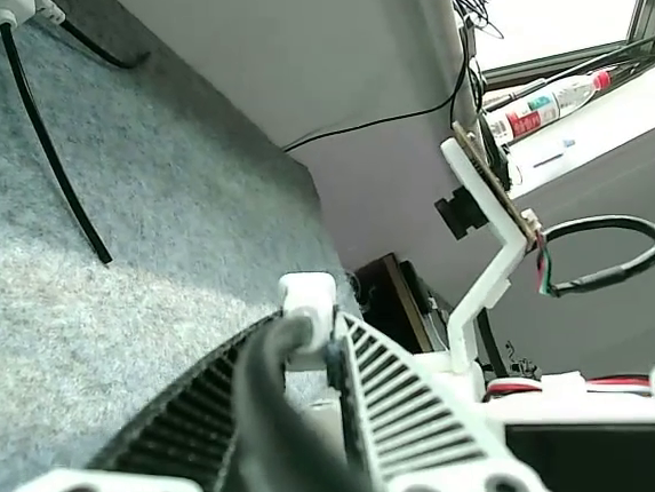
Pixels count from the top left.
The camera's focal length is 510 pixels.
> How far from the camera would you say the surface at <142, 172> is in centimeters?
Around 34.8 centimetres.
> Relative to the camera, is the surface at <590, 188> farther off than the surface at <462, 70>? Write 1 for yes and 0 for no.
1
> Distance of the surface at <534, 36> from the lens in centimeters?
That's 108.6 centimetres.
